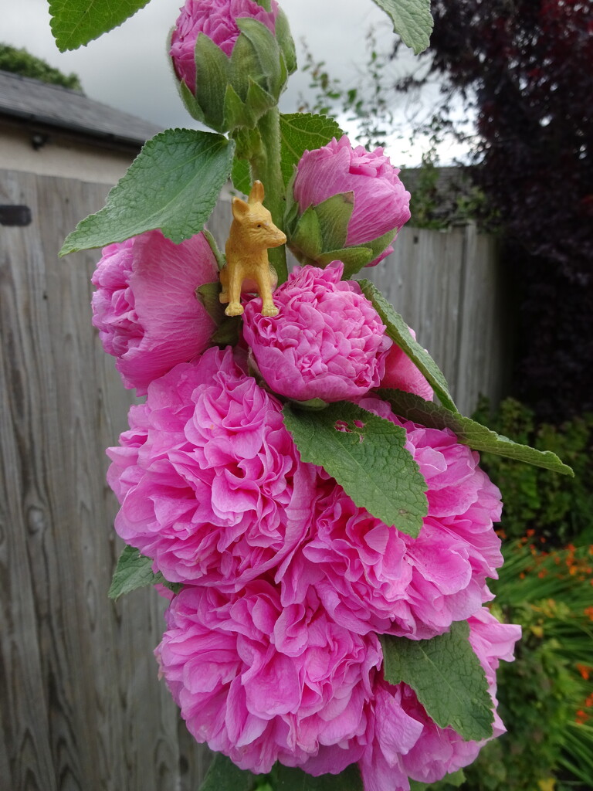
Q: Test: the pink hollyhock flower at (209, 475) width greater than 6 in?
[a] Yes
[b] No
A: b
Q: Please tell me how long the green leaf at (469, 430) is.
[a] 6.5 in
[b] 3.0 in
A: b
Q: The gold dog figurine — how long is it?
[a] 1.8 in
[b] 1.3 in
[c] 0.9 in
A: a
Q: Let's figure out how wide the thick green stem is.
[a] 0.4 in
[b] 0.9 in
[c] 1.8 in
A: a
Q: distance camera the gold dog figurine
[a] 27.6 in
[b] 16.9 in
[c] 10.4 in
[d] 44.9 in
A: c
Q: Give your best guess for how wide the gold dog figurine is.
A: 0.8 in
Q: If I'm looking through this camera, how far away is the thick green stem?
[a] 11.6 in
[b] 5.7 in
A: a
